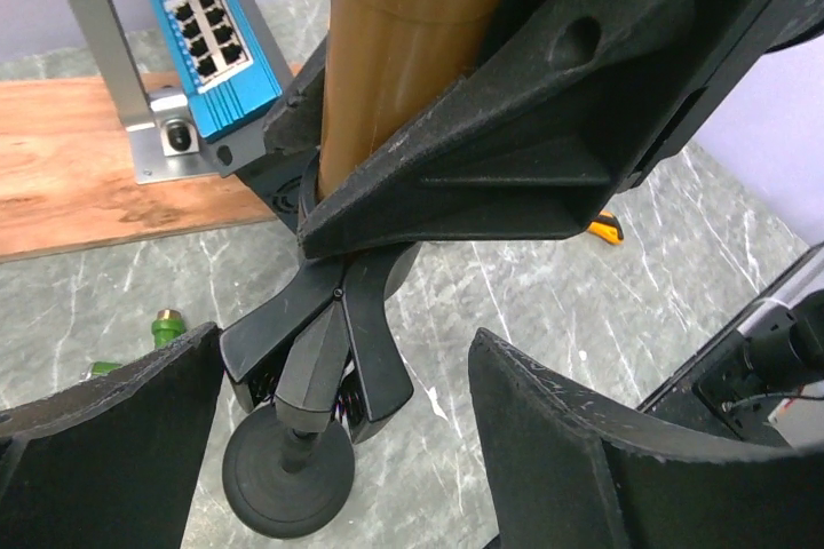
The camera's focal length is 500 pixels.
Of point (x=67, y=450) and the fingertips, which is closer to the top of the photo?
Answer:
The fingertips.
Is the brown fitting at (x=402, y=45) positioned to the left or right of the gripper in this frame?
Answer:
Right.
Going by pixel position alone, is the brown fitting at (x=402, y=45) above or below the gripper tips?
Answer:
Above.
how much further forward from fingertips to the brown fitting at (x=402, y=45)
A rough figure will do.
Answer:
2 cm.
